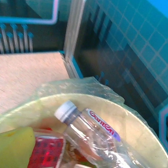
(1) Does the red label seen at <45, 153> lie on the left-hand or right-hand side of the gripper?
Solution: Easy: left.
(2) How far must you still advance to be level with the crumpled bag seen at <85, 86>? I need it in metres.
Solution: About 0.136 metres along the axis.
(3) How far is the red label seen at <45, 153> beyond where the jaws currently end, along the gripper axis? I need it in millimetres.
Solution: About 55 millimetres, forward only.
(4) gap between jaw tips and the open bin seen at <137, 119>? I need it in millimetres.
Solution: Around 152 millimetres, I'd say.
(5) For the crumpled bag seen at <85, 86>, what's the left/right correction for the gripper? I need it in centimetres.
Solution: About 3.2 centimetres to the left, I think.
